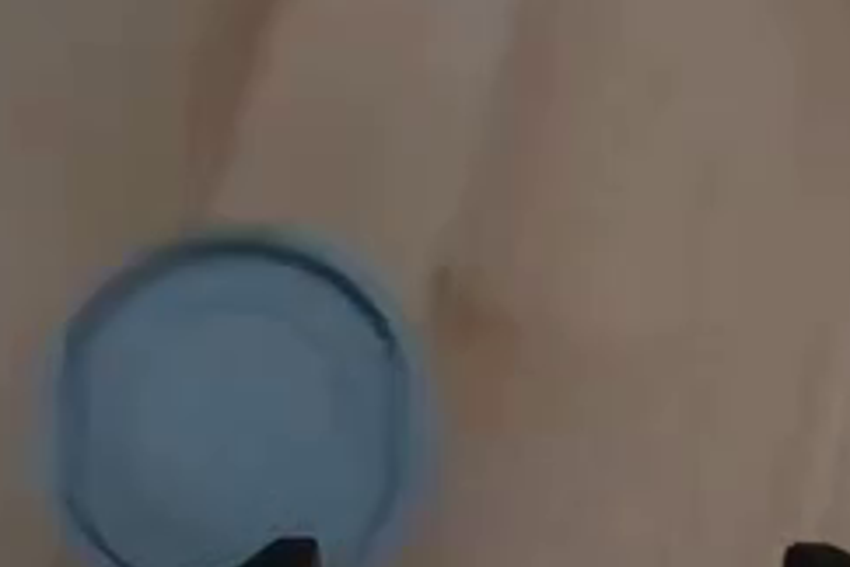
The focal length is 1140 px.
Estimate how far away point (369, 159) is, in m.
0.23
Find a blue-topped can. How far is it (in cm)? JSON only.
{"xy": [236, 418], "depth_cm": 18.9}
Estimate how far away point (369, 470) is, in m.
0.19
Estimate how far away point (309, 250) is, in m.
0.19
